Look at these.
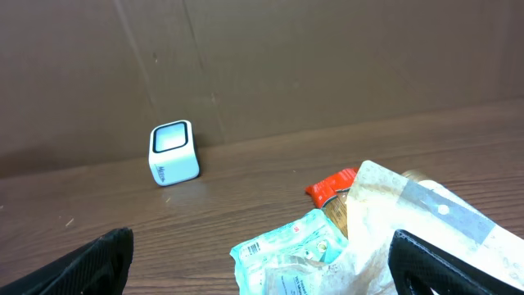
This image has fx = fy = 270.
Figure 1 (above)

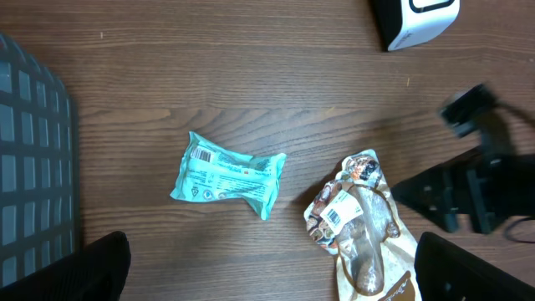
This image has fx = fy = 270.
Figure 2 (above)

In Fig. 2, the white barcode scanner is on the right.
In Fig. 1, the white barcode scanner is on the left.
